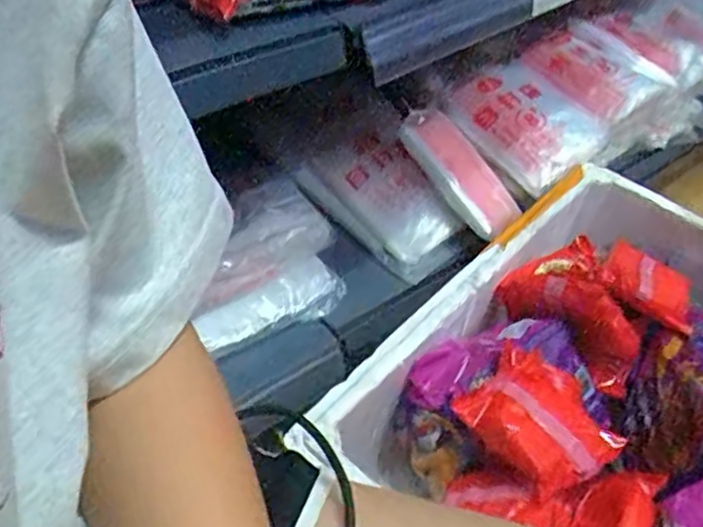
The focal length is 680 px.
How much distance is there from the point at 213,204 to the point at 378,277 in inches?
21.43

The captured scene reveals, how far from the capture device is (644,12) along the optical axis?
4.320ft

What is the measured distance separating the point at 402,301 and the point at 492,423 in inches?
9.97

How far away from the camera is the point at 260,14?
0.508 meters

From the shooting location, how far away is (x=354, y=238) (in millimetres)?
892

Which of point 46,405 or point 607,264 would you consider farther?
point 607,264

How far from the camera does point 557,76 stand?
1.069 meters

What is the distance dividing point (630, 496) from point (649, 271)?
0.900ft

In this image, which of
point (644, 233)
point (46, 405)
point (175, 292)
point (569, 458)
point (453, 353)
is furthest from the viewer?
point (644, 233)

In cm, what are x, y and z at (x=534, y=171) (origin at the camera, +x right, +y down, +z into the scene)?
(23.7, -12.0, 88.4)

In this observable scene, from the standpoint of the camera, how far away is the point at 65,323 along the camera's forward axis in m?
0.244

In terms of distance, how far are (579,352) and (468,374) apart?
0.152 m

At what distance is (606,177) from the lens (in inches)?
35.20

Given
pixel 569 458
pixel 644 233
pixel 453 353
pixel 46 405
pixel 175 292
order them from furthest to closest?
pixel 644 233 > pixel 453 353 > pixel 569 458 > pixel 175 292 > pixel 46 405

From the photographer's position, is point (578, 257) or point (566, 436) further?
point (578, 257)

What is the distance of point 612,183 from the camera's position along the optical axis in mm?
896

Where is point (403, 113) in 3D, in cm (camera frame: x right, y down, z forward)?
(6.5, -18.8, 85.4)

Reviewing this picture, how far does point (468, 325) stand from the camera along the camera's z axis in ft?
2.417

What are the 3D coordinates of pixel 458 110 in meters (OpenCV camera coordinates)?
(0.140, -0.201, 0.899)

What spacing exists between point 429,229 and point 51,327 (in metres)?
0.682

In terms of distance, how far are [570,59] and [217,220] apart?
88.1cm

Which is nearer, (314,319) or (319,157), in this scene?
(314,319)

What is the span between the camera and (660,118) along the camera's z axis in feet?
3.646
